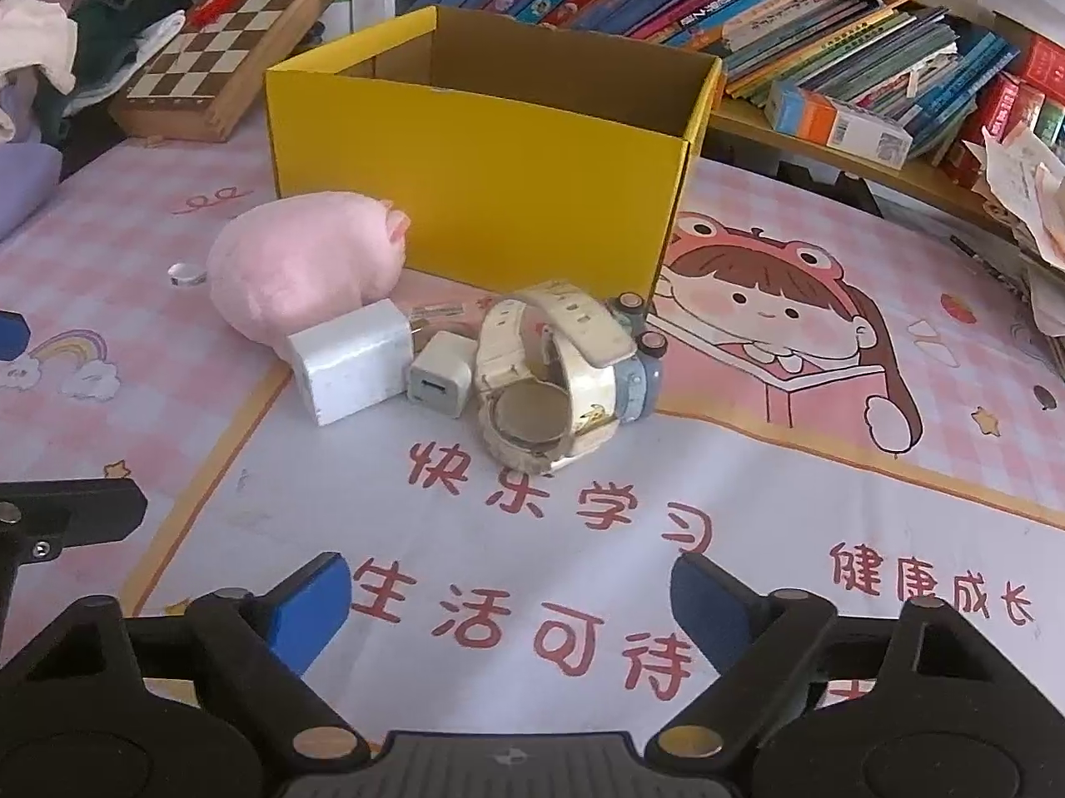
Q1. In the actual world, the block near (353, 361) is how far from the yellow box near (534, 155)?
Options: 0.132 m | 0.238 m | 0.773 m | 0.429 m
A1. 0.132 m

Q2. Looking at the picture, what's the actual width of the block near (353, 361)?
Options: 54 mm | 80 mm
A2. 54 mm

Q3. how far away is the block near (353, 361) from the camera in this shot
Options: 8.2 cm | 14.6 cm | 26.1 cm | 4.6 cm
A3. 26.1 cm

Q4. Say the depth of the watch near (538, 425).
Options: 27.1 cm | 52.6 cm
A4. 27.1 cm

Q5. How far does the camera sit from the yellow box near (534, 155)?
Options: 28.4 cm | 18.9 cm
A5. 28.4 cm

